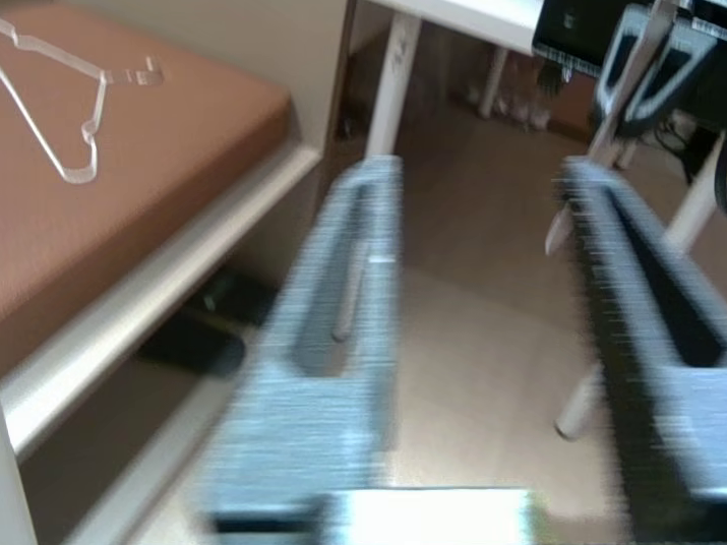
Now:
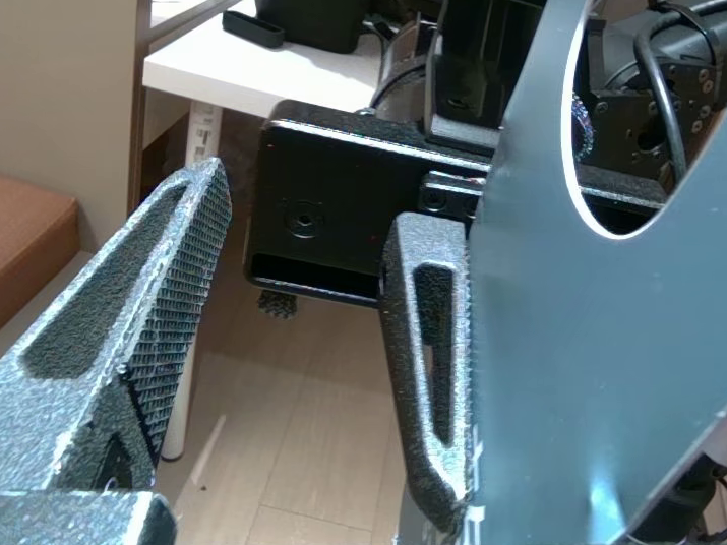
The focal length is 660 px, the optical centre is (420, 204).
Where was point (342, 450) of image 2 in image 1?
[488, 358]
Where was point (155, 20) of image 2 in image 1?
out of view
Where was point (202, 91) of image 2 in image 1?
[410, 1]
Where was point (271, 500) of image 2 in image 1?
[422, 388]
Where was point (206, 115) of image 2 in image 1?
[408, 25]
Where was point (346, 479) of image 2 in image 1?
[489, 383]
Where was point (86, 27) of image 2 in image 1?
out of view
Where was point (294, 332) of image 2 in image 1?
[452, 249]
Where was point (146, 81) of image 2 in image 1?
out of view
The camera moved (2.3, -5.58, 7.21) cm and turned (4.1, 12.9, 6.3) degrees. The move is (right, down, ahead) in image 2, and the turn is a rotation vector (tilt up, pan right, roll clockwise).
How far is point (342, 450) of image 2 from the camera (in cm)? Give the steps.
Match in image 1: (488, 358)
Lens distortion: small
Without the rotation = (488, 358) rotated by (-4.1, -12.9, -6.3) degrees = (358, 408)
Disparity in y = 408 − 450 = -42 px
Pixels from centre = 408 − 204 = 204 px
Depth = (focal length × move down − pixels from centre × move ahead) ÷ disparity = (660 × (-5.58) − 204 × 7.21) ÷ (-42) = (-3682.8 − 1470.84) ÷ (-42) = -5153.64 ÷ (-42) = 122.7 cm
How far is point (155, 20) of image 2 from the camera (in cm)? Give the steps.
Match in image 1: out of view, so can't triangulate
Estimated depth ≈ 79.8 cm
